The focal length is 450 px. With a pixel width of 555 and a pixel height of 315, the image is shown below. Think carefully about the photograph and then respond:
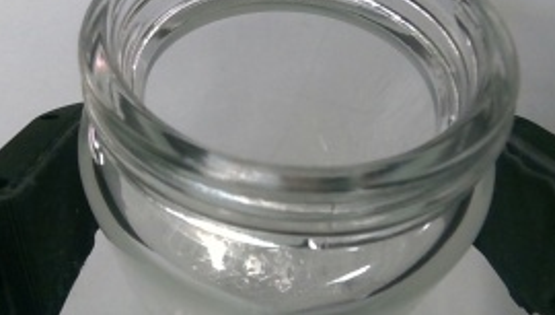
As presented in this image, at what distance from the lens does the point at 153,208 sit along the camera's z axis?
0.082m

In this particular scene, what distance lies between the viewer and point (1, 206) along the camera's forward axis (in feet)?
0.219

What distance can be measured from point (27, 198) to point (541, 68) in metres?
0.373

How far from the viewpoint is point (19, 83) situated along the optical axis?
284 millimetres

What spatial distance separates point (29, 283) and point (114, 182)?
23 mm

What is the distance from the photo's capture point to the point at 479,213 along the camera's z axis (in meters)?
0.087

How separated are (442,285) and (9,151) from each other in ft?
0.674

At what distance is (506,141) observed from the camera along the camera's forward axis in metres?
0.089

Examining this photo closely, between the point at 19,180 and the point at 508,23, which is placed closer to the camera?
the point at 19,180

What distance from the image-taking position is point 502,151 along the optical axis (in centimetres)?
8.8

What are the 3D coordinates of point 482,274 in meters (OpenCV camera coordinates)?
(0.103, 0.059, 0.230)

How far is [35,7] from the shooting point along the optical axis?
13.32 inches

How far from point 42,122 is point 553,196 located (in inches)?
3.82

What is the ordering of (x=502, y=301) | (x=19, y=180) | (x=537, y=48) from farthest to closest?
(x=537, y=48), (x=502, y=301), (x=19, y=180)

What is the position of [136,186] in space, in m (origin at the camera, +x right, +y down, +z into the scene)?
(-0.027, 0.005, 0.083)

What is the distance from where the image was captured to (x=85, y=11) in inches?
13.32

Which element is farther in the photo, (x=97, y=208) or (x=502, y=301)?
(x=502, y=301)

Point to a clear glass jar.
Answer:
(297,161)
